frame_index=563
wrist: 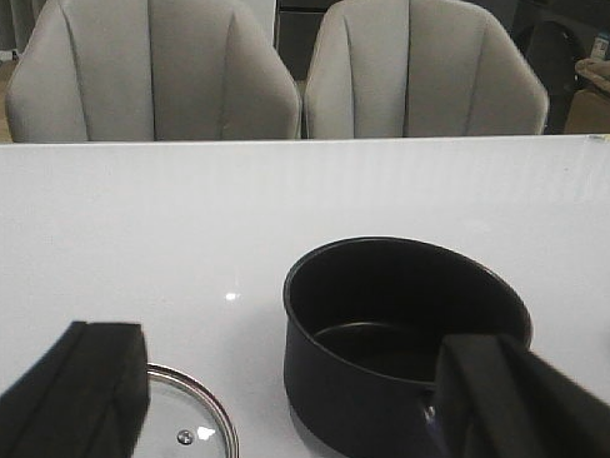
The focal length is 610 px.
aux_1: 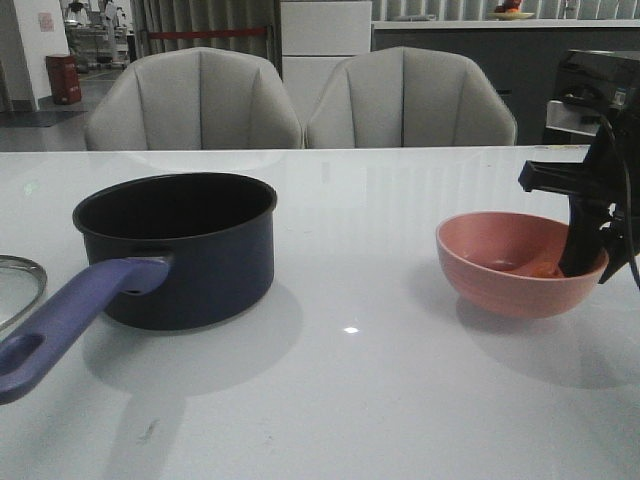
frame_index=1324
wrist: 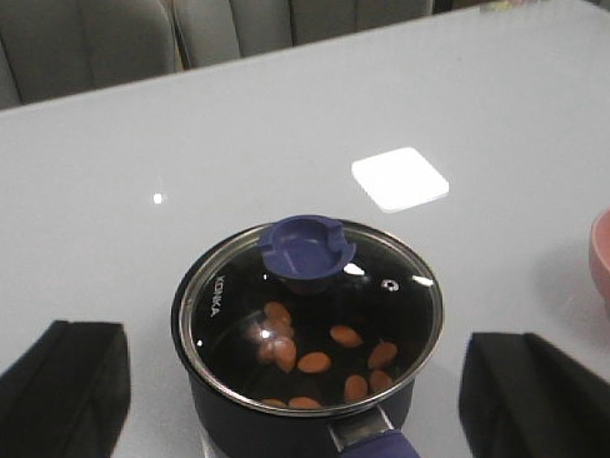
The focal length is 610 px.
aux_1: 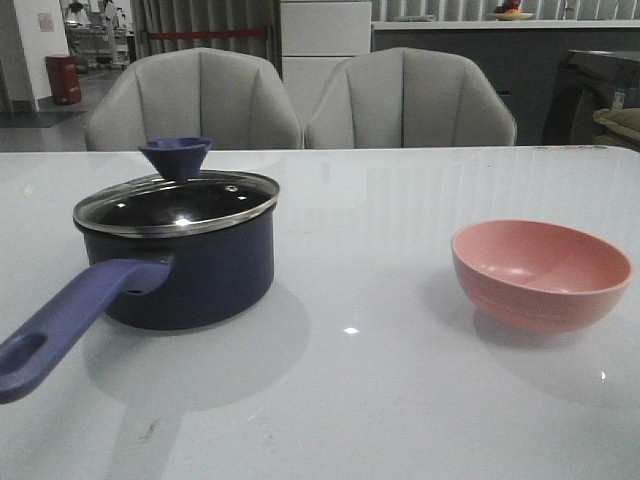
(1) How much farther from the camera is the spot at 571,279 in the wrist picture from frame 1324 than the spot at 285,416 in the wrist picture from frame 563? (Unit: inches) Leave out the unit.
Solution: 3.9
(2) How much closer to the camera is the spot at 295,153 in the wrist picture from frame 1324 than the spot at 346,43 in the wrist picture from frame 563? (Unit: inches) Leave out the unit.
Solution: 18.1
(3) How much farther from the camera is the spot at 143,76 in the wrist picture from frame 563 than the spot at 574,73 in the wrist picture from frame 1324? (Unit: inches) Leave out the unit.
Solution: 10.5
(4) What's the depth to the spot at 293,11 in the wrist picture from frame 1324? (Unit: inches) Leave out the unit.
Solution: 45.8
